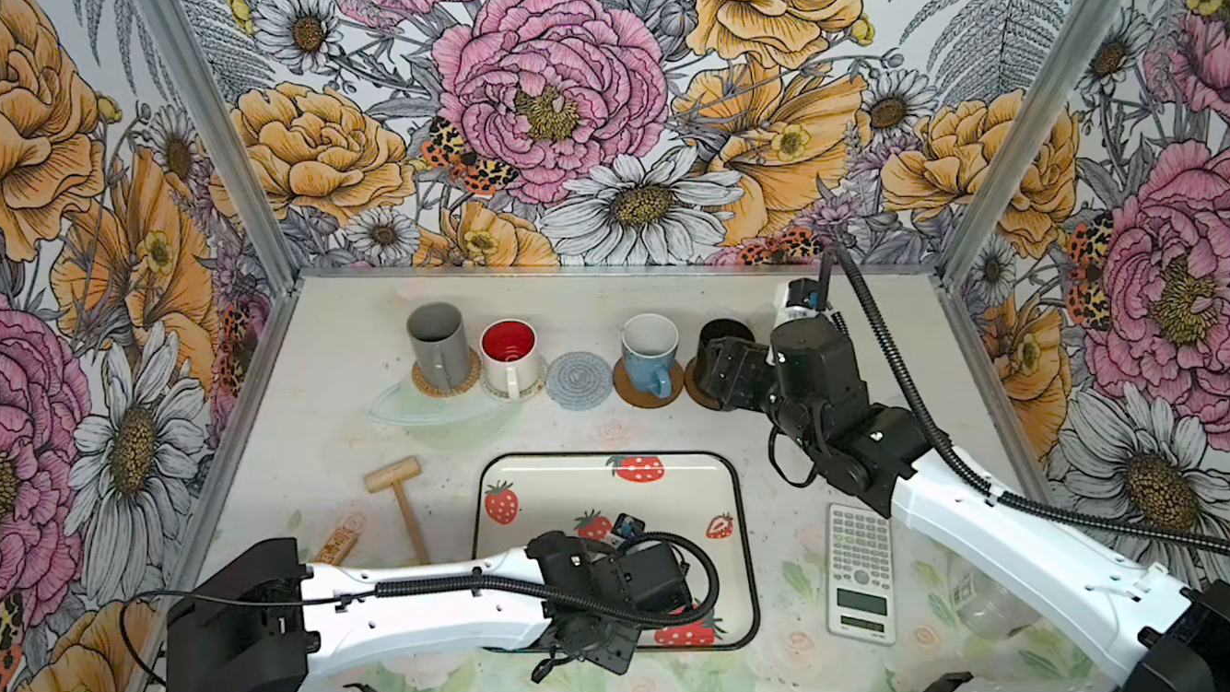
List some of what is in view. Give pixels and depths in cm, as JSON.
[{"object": "scratched brown wooden coaster", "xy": [690, 373], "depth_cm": 108.9}, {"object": "white calculator", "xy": [861, 591], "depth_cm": 86.5}]
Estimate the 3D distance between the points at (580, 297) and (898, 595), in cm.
66.8
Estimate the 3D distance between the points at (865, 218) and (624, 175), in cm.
43.2
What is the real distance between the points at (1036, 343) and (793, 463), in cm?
42.7
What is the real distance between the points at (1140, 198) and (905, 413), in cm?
55.0
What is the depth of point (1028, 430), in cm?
108.0
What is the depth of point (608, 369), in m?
1.10
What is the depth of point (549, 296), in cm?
123.7
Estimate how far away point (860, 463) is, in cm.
57.2
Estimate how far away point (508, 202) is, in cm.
117.8
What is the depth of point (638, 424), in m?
1.04
